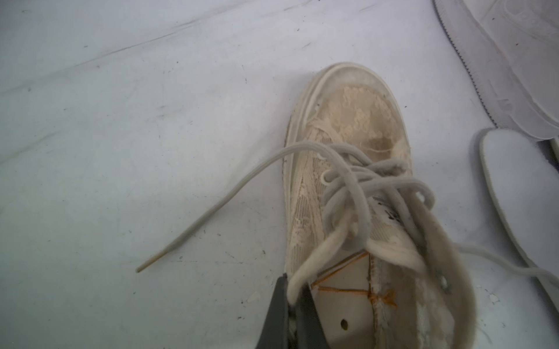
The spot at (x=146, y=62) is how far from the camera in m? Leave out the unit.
0.165
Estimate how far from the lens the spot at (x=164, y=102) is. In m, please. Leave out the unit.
0.158
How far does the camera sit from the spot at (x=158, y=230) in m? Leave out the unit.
0.133
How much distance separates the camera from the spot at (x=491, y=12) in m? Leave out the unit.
0.225
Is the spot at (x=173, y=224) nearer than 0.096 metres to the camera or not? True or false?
false
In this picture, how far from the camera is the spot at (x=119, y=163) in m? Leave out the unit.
0.140
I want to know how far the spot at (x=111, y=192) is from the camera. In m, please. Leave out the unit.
0.134
